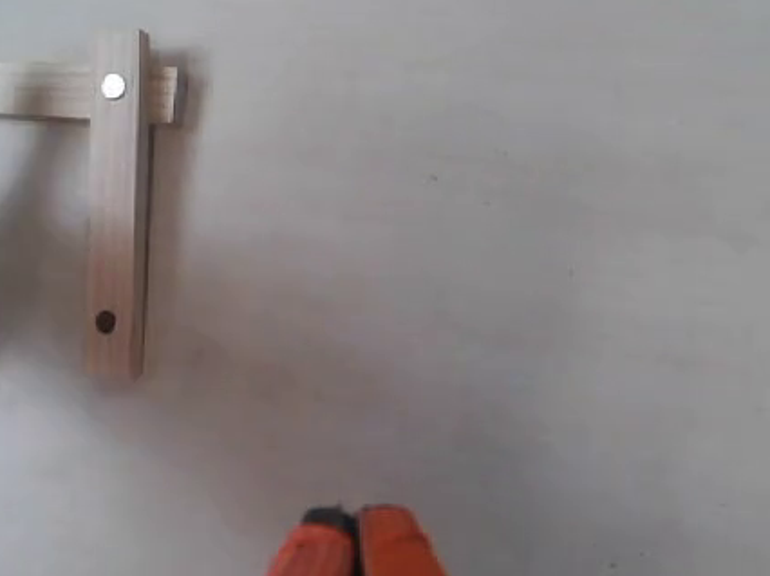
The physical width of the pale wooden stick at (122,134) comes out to 0.7 in.
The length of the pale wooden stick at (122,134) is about 4.3 in.
